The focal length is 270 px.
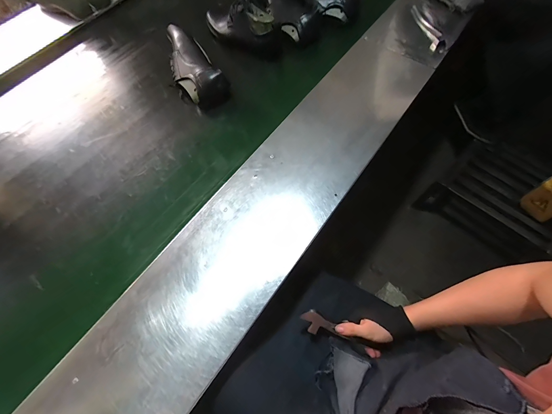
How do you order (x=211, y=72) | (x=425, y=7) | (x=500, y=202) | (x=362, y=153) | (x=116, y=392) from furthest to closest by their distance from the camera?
(x=500, y=202) → (x=425, y=7) → (x=211, y=72) → (x=362, y=153) → (x=116, y=392)

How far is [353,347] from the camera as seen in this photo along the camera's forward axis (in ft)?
1.70

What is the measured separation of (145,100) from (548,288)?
89.7 cm

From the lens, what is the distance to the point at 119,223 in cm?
58.2

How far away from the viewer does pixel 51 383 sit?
44.4 centimetres

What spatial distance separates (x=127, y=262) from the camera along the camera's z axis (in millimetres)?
551

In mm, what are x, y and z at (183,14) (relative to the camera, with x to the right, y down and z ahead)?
(-372, -779, 1068)

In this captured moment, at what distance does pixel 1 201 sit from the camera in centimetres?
63.8

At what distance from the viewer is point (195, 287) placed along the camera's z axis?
1.607 feet

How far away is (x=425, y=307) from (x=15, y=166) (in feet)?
3.20

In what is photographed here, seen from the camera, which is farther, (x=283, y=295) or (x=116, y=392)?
(x=283, y=295)

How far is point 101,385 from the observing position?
441mm

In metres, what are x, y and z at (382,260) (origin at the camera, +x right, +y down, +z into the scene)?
(0.541, 0.268, 1.342)

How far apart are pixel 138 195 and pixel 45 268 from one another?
22.4 centimetres

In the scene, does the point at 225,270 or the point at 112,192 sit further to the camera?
the point at 112,192

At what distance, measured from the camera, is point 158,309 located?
0.48 metres

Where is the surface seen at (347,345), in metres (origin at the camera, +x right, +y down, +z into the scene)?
(0.139, 0.268, 0.521)

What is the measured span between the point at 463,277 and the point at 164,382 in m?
1.35

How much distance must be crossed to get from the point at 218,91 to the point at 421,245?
1167mm

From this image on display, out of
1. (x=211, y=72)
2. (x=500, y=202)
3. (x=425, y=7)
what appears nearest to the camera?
(x=211, y=72)

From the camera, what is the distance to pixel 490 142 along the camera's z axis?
3.831ft

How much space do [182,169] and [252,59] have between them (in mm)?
408
